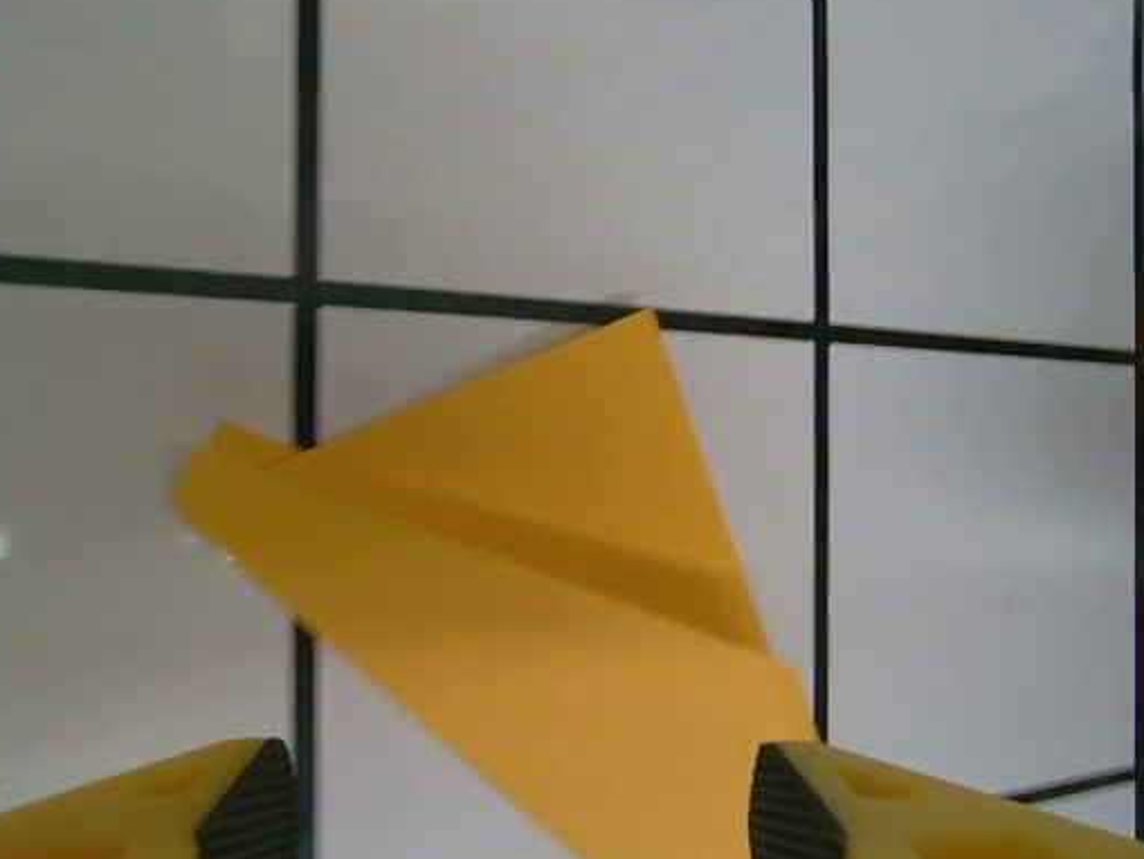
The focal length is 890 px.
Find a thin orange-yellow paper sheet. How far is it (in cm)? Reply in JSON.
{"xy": [506, 547], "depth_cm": 14.6}
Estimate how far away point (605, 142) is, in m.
0.154
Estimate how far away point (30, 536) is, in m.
0.118
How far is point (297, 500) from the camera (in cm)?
13.2
